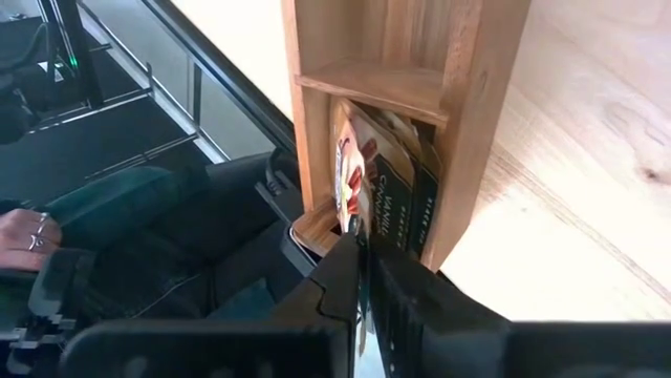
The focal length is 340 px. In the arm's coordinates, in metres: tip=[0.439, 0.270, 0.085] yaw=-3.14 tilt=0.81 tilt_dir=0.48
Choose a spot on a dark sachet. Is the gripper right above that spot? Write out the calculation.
Dark sachet: at (404, 215)
Where the gripper would land: (411, 207)
Error right in the image ≈ -0.002 m
Error up in the image ≈ -0.004 m
Image right, in the arm's axes = (cos(yaw), sin(yaw)) = (cos(-3.14), sin(-3.14)) = (-1.000, -0.002)
Image up, in the arm's axes = (-sin(yaw), cos(yaw)) = (0.002, -1.000)
Move = error right × image right + error up × image up = -0.002 × (-1.000, -0.002) + (-0.004) × (0.002, -1.000) = (0.002, 0.004) m
Goal = tip + move = (0.439, 0.270) + (0.002, 0.004) = (0.441, 0.274) m
Distance to move = √(0.002² + 0.004²) = 0.004 m
Lined up (within 0.02 m)? 0.004 < 0.02, so yes
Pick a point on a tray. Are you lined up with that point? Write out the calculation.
Tray: at (461, 126)
Where the gripper would land: (411, 207)
Error right in the image ≈ 0.005 m
Error up in the image ≈ 0.030 m
Image right, in the arm's axes = (cos(yaw), sin(yaw)) = (cos(-3.14), sin(-3.14)) = (-1.000, -0.002)
Image up, in the arm's axes = (-sin(yaw), cos(yaw)) = (0.002, -1.000)
Move = error right × image right + error up × image up = 0.005 × (-1.000, -0.002) + 0.030 × (0.002, -1.000) = (-0.005, -0.030) m
Goal = tip + move = (0.439, 0.270) + (-0.005, -0.030) = (0.434, 0.240) m
Distance to move = √((-0.005)² + (-0.030)²) = 0.030 m
Lined up (within 0.02 m)? 0.030 ≥ 0.02, so no
